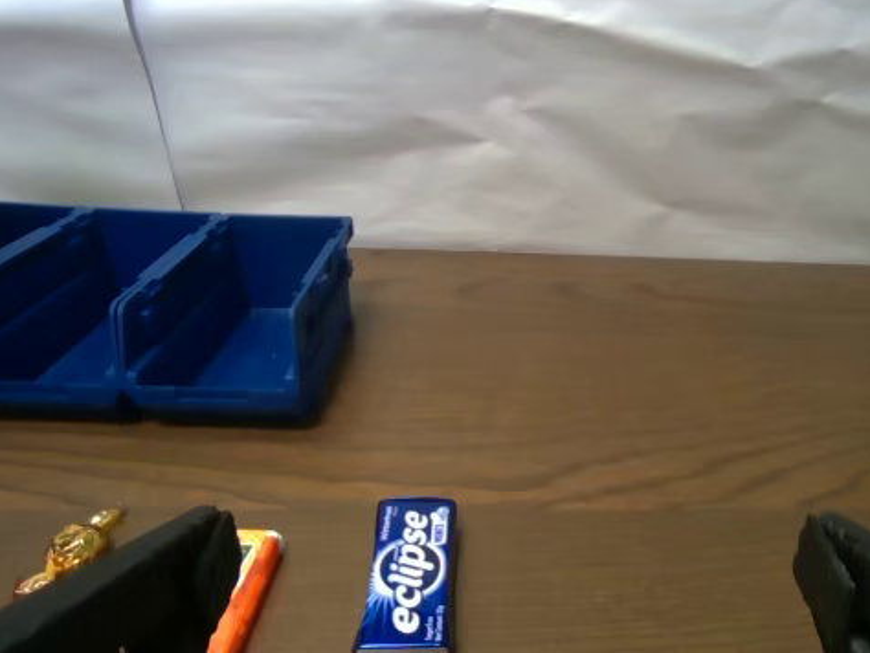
To point right at the blue pack at 413,562, the image-frame shift for the gripper is down.
To point right at the gold candy at 79,543, the image-frame shift for the gripper is down.
The TCP must translate sideways to align with the blue tray at 173,312, by 225 millimeters to the left.
For the fingertips to be even with the gold candy at 79,543, the arm must advance 117 millimeters.
The sideways correction needed to align the end effector with the gold candy at 79,543 is 206 millimeters to the left.
To be level with the blue pack at 413,562, the gripper must still advance 111 millimeters.
In the pointing direction, the distance still to close between the jaws and the blue tray at 173,312 is 259 millimeters.
The lateral offset of the blue pack at 413,562 from the gripper fingertips is 51 millimeters to the left.
